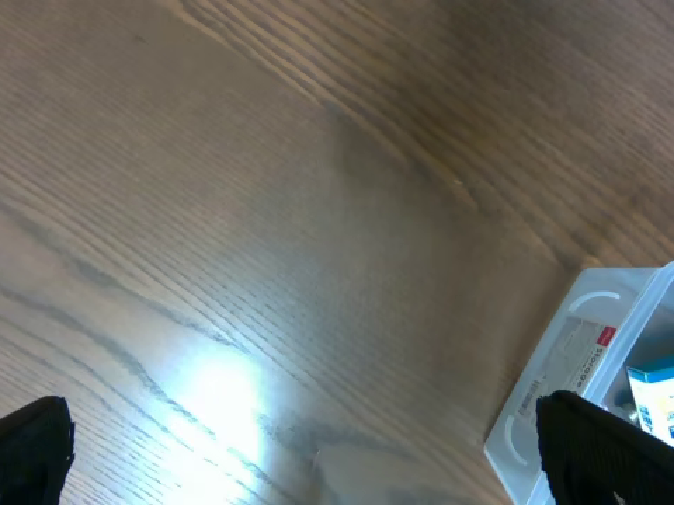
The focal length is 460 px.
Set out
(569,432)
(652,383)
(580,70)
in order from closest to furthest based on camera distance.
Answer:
1. (569,432)
2. (652,383)
3. (580,70)

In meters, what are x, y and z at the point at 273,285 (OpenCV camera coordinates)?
(-0.048, 0.025, 0.339)

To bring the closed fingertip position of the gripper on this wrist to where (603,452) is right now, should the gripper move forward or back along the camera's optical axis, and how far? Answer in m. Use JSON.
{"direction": "back", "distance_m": 0.018}

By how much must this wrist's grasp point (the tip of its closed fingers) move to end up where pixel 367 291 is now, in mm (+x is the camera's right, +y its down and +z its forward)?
(27, -5, 248)

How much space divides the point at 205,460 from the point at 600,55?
427mm

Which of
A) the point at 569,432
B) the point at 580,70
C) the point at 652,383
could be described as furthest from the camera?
the point at 580,70

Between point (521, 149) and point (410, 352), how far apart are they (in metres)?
0.17

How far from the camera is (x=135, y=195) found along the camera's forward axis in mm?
333

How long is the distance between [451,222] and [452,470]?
0.19 m

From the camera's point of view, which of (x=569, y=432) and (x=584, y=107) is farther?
(x=584, y=107)

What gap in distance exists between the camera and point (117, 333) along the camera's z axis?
334 millimetres

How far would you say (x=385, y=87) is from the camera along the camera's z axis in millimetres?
340

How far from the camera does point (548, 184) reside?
1.141ft

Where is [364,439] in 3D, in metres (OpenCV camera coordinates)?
(0.020, 0.142, 0.345)

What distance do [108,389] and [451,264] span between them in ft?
0.90

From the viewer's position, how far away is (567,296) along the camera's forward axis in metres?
0.35

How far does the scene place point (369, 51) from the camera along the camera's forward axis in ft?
1.11

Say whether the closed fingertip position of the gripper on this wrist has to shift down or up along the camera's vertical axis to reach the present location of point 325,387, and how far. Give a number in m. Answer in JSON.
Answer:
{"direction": "down", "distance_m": 0.068}

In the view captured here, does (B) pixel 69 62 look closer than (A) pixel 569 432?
No

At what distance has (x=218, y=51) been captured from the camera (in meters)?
0.33

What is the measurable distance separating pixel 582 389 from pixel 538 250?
0.393 ft

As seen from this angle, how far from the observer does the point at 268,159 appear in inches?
13.27

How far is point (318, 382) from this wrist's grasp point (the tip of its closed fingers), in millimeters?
256

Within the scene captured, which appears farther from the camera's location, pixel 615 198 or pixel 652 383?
pixel 615 198

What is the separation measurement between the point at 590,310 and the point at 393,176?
163 millimetres

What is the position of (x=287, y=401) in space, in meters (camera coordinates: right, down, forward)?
(-0.038, 0.113, 0.342)

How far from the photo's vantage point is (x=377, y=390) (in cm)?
34.5
